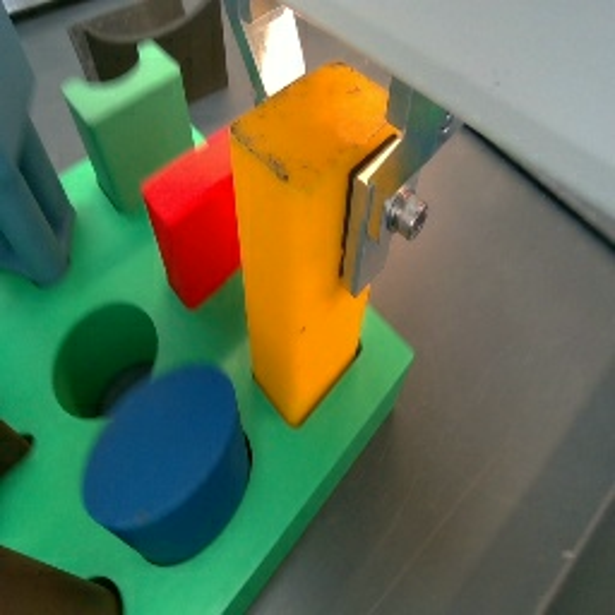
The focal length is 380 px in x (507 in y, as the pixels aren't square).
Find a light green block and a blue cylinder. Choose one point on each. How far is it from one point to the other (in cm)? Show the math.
Light green block: at (126, 121), depth ≈ 20.2 cm
Blue cylinder: at (169, 457), depth ≈ 11.7 cm
Gap in the image plane ≈ 12.3 cm
Depth gap = 20.2 − 11.7 = 8.5 cm
Distance = √(gap in the image plane² + depth gap²) = √(12.3² + 8.5²) = 15.0 cm
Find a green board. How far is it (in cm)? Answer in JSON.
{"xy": [363, 421], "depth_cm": 18.2}
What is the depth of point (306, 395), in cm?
16.9
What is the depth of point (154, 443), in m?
0.12
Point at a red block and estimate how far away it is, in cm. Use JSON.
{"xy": [188, 217], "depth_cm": 16.2}
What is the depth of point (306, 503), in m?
0.16
